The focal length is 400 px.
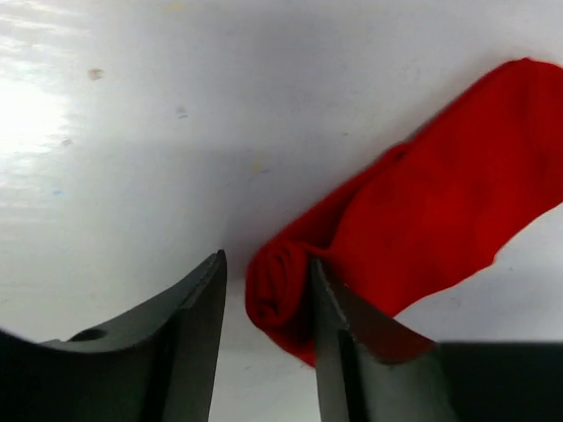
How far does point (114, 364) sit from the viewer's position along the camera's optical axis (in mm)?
52

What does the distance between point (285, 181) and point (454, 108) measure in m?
0.070

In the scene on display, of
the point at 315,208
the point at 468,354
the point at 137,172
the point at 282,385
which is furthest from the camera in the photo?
the point at 282,385

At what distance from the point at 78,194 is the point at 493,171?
0.512ft

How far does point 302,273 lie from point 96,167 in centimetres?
7.7

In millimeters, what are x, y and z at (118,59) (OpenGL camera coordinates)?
(-47, 43, -114)

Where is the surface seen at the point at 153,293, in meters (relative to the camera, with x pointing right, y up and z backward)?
(-0.050, -0.032, -0.155)

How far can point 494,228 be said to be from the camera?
17.3 cm

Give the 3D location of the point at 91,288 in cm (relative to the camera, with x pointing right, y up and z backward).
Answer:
(-7.0, -2.9, -14.6)

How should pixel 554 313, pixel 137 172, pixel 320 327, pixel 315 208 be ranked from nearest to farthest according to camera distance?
pixel 320 327, pixel 137 172, pixel 315 208, pixel 554 313

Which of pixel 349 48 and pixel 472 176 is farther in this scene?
pixel 472 176

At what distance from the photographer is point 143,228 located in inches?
5.54

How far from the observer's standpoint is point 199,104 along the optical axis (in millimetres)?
126

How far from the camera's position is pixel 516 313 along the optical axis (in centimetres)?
23.4

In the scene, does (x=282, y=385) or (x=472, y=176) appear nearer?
(x=472, y=176)

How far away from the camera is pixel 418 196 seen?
15.6 cm

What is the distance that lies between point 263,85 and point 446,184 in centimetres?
8.3

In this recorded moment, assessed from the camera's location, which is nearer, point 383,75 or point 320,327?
point 320,327

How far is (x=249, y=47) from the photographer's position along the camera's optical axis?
0.401 feet

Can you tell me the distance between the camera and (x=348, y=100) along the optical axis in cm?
14.0

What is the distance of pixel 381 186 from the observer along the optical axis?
152mm
